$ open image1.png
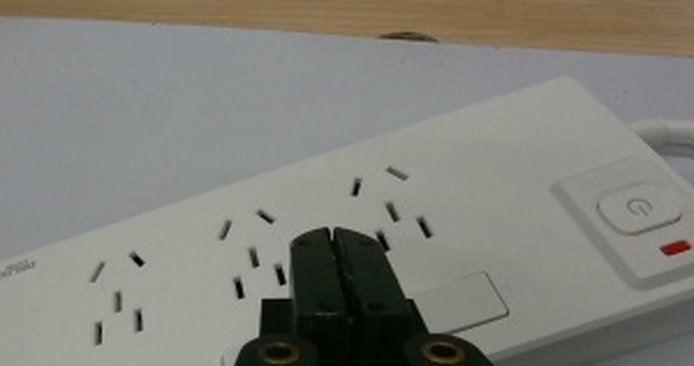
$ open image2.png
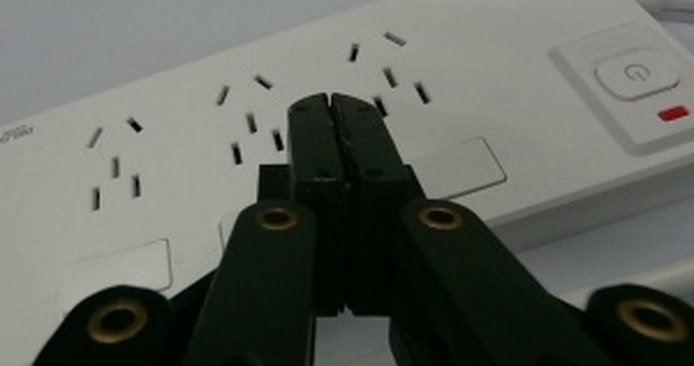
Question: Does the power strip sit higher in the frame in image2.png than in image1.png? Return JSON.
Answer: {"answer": "yes"}

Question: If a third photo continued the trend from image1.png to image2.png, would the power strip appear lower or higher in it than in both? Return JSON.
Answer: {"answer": "higher"}

